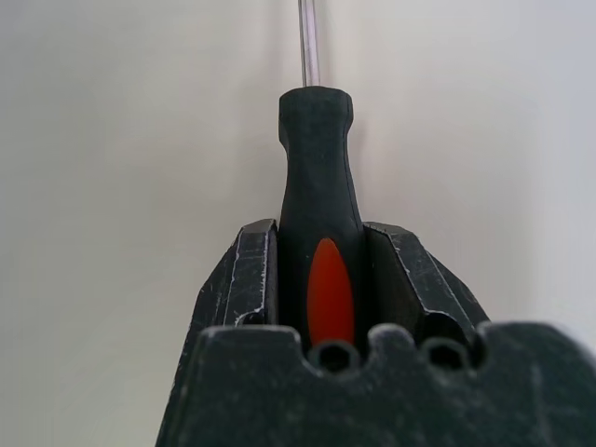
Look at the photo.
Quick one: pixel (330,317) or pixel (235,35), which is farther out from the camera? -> Pixel (235,35).
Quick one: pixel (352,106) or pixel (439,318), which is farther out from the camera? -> Pixel (352,106).
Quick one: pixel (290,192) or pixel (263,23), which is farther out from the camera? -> Pixel (263,23).
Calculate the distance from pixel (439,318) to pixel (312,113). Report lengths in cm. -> 6.6 centimeters.
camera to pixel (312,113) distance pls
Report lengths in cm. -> 10.3 centimeters.
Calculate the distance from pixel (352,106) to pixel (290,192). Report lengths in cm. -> 3.5 centimeters.
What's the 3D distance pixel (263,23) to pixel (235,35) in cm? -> 1.1 centimeters.
